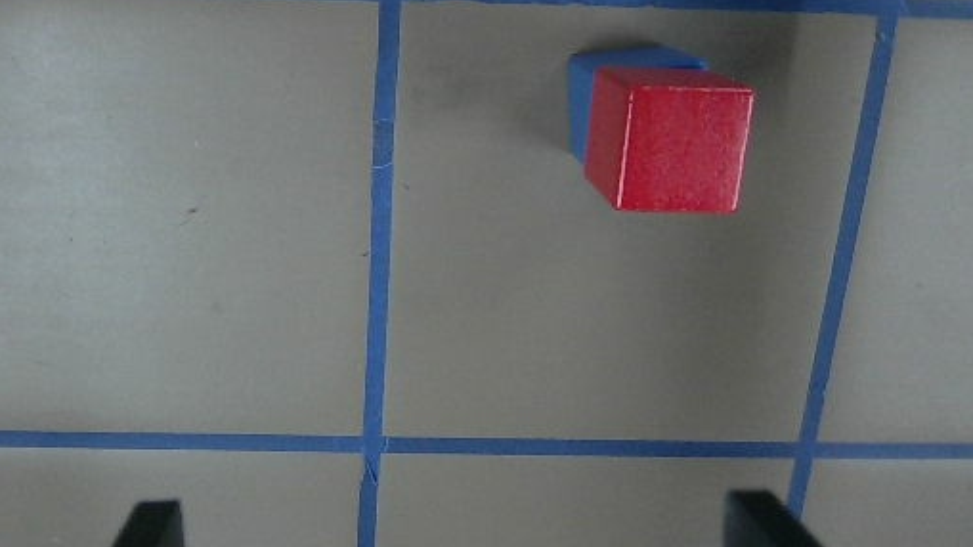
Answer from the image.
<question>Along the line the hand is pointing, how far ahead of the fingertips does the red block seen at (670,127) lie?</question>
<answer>The red block seen at (670,127) is 18.9 centimeters ahead.</answer>
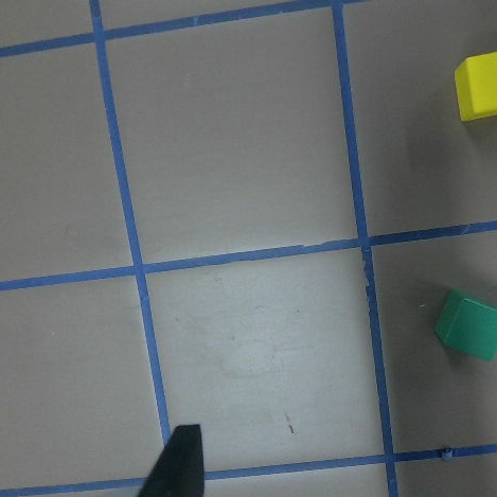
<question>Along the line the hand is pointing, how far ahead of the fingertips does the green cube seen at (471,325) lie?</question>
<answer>The green cube seen at (471,325) is 30.0 centimeters ahead.</answer>
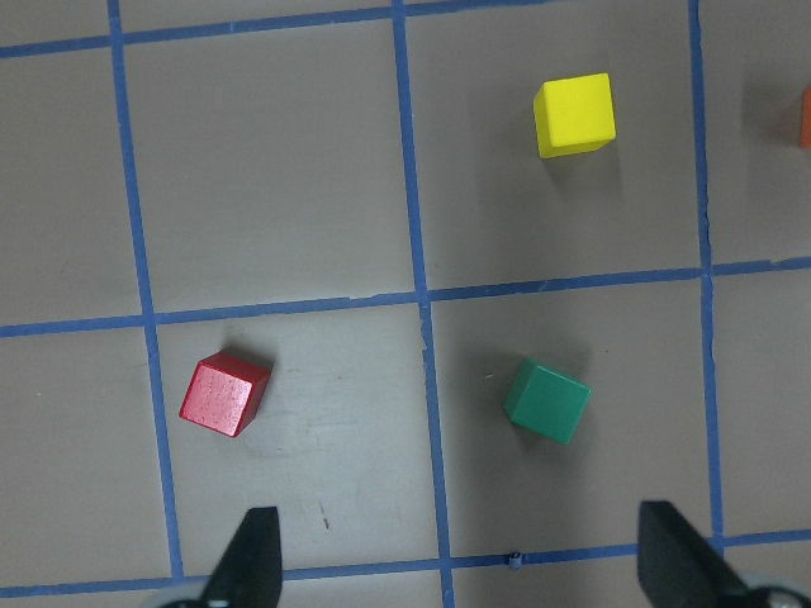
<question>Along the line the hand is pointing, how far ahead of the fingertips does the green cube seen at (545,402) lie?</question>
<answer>The green cube seen at (545,402) is 29.5 centimeters ahead.</answer>
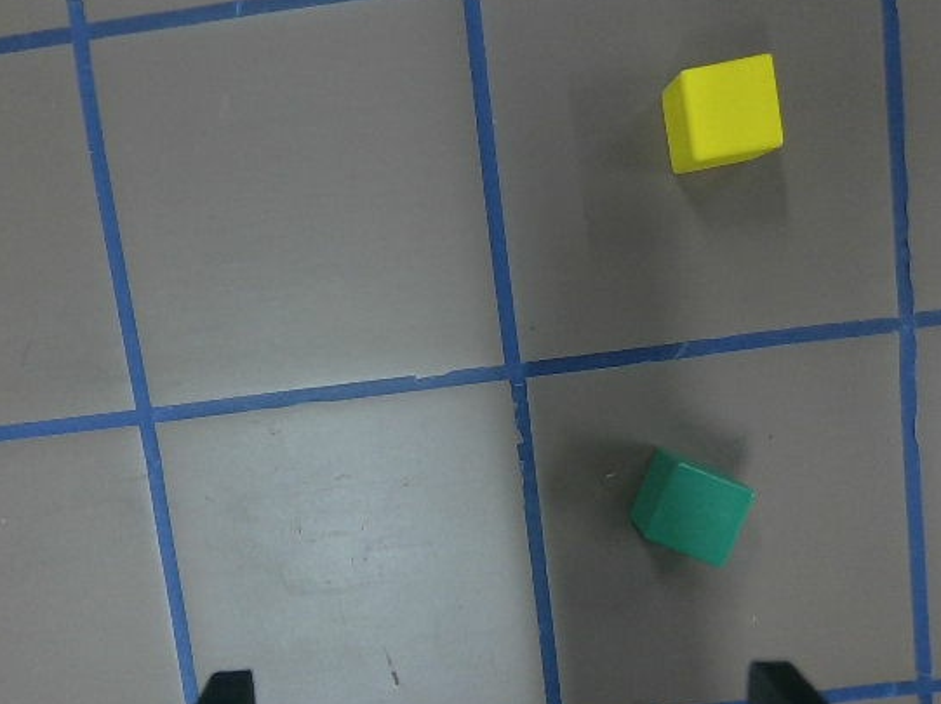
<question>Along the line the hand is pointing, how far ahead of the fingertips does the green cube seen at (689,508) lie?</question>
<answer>The green cube seen at (689,508) is 30.1 centimeters ahead.</answer>
